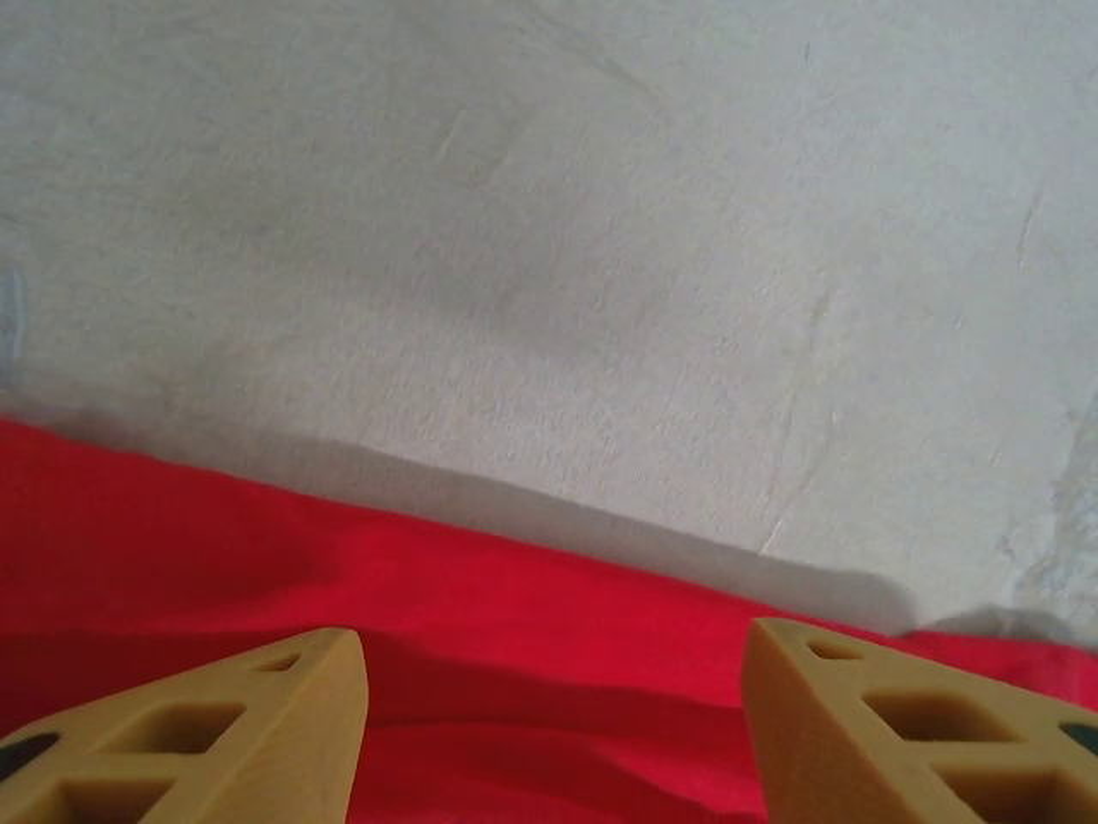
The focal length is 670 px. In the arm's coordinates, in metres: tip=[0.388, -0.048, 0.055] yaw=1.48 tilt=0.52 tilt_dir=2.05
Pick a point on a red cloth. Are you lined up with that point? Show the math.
Red cloth: at (551, 685)
Where the gripper would land: (478, 574)
Offset right in the image ~ 0.017 m
Offset up in the image ~ -0.028 m
Image right, in the arm's axes = (cos(yaw), sin(yaw)) = (cos(1.48), sin(1.48)) = (0.091, 0.996)
Image up, in the arm's axes = (-sin(yaw), cos(yaw)) = (-0.996, 0.091)
Move = offset right * image right + offset up * image up = 0.017 * (0.091, 0.996) + (-0.028) * (-0.996, 0.091) = (0.029, 0.014) m
Goal = tip + move = (0.388, -0.048) + (0.029, 0.014) = (0.417, -0.034) m
Distance to move = sqrt(0.029**2 + 0.014**2) = 0.032 m
Lined up (within 0.02 m)? 0.032 >= 0.02, so no
